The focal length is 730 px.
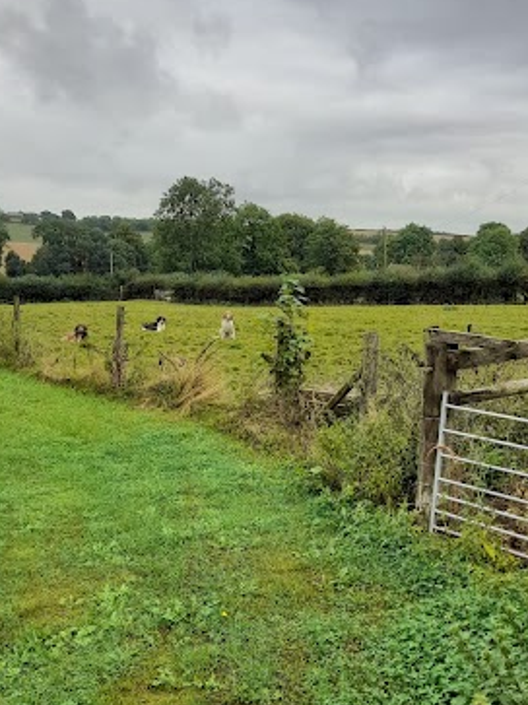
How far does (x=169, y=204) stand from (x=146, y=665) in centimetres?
7103

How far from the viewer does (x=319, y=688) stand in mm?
4184

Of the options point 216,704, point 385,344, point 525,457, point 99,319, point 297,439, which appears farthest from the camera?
point 99,319

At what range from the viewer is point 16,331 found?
1573 cm

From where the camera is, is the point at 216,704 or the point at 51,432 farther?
the point at 51,432

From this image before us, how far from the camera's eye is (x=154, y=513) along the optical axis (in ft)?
23.7

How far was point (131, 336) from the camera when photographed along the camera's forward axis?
991 inches

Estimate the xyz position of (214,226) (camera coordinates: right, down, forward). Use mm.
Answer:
(-4972, -12504, 73006)

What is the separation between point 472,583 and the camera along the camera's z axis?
17.5 feet

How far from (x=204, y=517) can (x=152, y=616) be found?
2022mm

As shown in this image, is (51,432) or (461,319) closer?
(51,432)

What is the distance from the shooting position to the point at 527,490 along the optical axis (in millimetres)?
6904

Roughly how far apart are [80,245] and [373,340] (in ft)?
198

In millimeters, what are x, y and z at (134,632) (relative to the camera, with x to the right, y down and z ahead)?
(-900, 1947, 4936)

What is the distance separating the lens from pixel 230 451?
9.62 m

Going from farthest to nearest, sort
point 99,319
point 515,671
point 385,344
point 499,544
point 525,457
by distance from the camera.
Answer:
point 99,319 > point 385,344 > point 525,457 > point 499,544 > point 515,671

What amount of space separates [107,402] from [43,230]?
5849 centimetres

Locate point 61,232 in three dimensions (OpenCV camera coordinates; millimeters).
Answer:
(-18371, -10817, 65935)

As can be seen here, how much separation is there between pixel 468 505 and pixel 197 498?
2.90 metres

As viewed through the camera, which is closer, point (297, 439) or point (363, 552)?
point (363, 552)

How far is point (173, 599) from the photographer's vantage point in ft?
17.7

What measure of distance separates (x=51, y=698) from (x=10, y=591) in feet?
5.26

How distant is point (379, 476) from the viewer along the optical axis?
705cm
